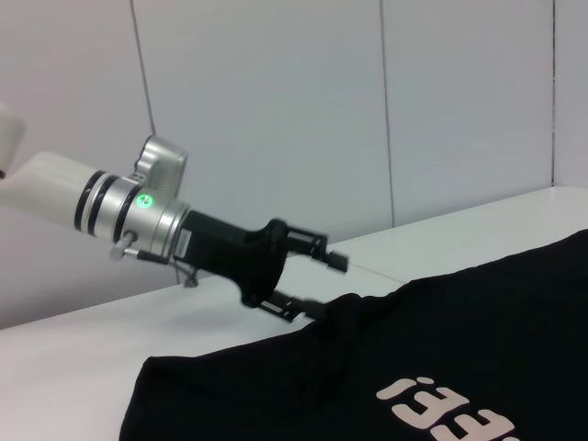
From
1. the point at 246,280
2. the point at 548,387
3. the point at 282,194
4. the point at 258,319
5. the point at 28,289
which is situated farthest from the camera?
the point at 282,194

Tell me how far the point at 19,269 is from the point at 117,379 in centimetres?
30.7

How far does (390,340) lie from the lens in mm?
538

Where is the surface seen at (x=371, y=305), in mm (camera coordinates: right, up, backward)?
(78, -91, -603)

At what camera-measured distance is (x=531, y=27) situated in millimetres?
1038

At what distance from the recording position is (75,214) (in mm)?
525

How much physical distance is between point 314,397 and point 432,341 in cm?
14.0

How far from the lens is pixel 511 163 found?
1.079 meters

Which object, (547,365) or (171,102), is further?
(171,102)

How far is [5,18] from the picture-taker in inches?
27.12

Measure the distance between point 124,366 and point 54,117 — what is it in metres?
0.364

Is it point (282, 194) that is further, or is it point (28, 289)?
point (282, 194)

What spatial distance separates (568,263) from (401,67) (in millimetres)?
421

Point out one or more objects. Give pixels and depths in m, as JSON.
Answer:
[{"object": "grey wall", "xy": [276, 109], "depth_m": 0.852}]

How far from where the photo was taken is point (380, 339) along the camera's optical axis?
539 millimetres

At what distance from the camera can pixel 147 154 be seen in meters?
0.576

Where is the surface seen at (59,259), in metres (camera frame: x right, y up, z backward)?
(-0.326, -0.052, -0.761)

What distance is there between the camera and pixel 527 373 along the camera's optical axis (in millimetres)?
457
